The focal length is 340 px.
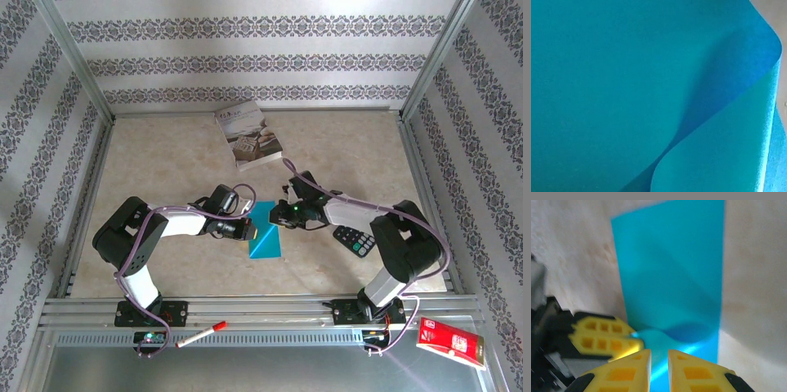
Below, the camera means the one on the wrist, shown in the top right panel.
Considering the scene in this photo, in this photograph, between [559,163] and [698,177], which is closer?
[559,163]

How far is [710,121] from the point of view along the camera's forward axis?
10.5 centimetres

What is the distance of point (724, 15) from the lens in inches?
4.41

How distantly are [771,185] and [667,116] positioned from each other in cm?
6.1

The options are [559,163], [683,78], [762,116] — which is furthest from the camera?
[762,116]

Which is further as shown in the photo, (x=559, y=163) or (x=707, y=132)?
(x=707, y=132)

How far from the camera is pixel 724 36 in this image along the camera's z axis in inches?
4.37

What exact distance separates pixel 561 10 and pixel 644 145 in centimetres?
3.9

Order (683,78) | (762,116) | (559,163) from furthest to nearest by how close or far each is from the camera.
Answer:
(762,116), (683,78), (559,163)

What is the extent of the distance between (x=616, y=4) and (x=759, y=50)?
59 mm

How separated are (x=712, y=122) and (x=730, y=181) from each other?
0.021 m

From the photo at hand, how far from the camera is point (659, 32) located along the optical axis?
0.310 ft

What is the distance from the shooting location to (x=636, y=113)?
0.089 m

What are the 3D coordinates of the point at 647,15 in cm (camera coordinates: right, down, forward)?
(-0.3, -2.1, 9.3)

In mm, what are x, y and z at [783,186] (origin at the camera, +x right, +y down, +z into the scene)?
(50, 36, 135)

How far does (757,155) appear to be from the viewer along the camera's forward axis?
0.118m

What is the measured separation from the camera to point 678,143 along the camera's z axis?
97mm

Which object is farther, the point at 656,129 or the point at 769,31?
the point at 769,31

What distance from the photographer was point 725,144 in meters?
0.108

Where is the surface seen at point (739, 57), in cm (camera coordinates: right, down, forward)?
(2.7, -1.2, 11.5)

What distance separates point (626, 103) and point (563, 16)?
0.025 meters

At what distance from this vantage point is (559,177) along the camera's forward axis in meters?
0.076

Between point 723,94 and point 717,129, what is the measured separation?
1.1 centimetres
